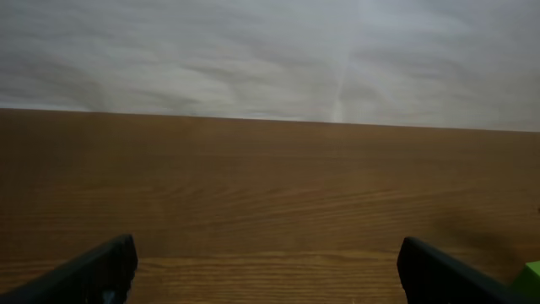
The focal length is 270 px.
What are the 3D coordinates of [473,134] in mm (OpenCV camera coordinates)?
(536, -46, 695)

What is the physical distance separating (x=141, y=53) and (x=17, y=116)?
27.5cm

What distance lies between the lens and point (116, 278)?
88 mm

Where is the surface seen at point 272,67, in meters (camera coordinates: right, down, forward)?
(0.017, -0.184, 0.586)

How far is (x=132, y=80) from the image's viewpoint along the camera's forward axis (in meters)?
0.57

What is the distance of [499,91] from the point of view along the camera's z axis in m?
0.68

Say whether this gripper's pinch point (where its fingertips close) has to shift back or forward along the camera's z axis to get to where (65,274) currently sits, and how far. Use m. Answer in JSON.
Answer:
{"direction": "back", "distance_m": 0.028}

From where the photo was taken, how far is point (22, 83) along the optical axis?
54.4cm

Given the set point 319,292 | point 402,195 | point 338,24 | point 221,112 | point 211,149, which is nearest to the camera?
point 319,292

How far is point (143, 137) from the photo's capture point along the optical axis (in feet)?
1.69

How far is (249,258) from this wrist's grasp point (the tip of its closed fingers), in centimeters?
22.2

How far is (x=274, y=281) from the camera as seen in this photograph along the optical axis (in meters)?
0.28

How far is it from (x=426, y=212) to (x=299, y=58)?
0.38m

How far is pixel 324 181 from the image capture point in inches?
17.69

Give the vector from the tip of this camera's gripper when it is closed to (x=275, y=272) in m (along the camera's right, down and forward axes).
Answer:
(0.011, 0.092, 0.194)

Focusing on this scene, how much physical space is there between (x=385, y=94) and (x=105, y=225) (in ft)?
2.03

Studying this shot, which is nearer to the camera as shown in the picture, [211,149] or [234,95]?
[211,149]

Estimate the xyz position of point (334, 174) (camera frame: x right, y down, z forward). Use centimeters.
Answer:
(11.9, 3.7, 47.1)

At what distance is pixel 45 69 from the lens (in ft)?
1.76

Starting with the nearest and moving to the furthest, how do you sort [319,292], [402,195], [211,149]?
[319,292] < [402,195] < [211,149]

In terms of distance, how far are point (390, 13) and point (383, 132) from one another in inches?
10.01

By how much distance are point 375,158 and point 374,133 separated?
12.4cm

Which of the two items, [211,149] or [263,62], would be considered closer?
[211,149]

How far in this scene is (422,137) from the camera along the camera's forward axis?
646 mm

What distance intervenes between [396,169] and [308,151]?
16.5 cm

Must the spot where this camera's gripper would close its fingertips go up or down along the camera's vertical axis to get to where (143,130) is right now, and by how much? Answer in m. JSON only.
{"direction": "up", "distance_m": 0.080}

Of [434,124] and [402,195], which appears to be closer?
[402,195]
